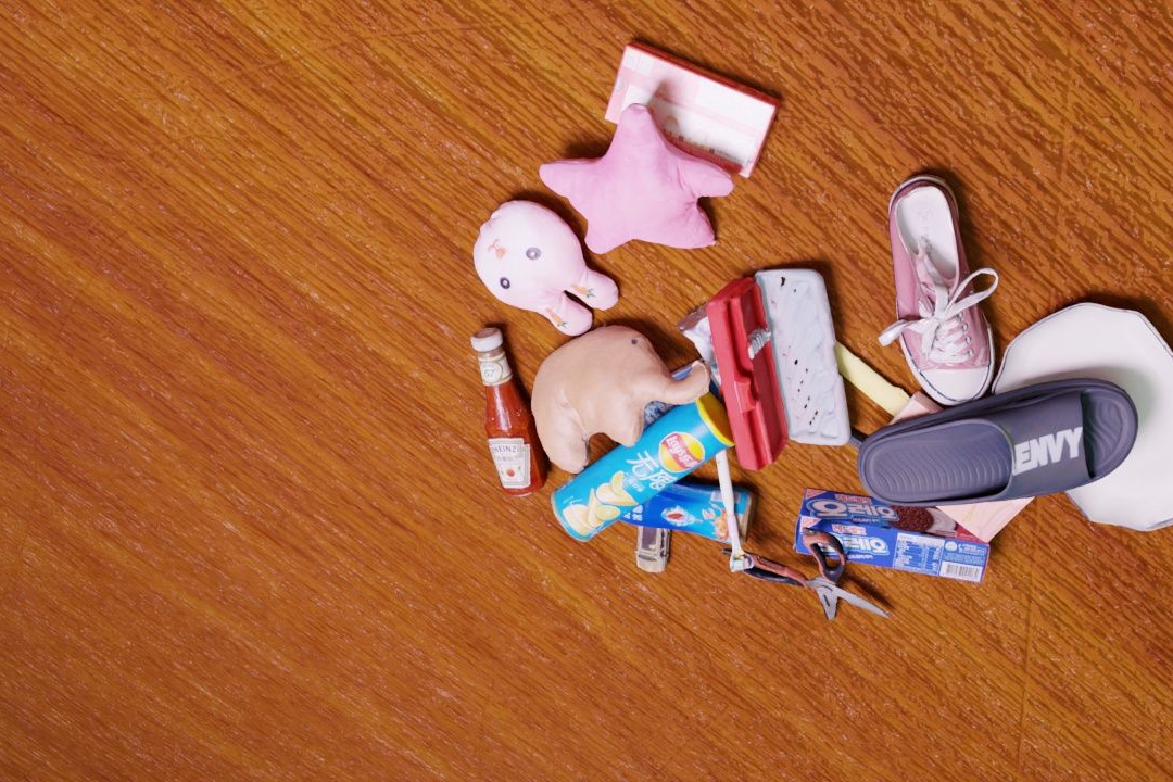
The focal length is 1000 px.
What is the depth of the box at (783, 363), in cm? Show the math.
Opposite edges: (736, 279), (773, 460)
Real size parallel to the image plane ≈ 18.8 cm
Size in the image = sqrt((773 - 736)^2 + (460 - 279)^2) = 185 px
Depth = focal length * real size / size in the image = 1000 * 18.8 / 185 = 101.6 cm
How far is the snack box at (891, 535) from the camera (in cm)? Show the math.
Opposite edges: (797, 518), (989, 552)
Real size parallel to the image plane ≈ 21.6 cm
Size in the image = sqrt((989 - 797)^2 + (552 - 518)^2) = 195 px
Depth = focal length * real size / size in the image = 1000 * 21.6 / 195 = 110.8 cm
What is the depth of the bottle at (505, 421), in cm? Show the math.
Opposite edges: (478, 330), (530, 493)
Real size parallel to the image plane ≈ 19.8 cm
Size in the image = sqrt((530 - 478)^2 + (493 - 330)^2) = 171 px
Depth = focal length * real size / size in the image = 1000 * 19.8 / 171 = 115.8 cm
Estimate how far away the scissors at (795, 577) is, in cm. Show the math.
Opposite edges: (732, 558), (888, 615)
Real size parallel to the image plane ≈ 19.0 cm
Size in the image = sqrt((888 - 732)^2 + (615 - 558)^2) = 166 px
Depth = focal length * real size / size in the image = 1000 * 19.0 / 166 = 114.5 cm
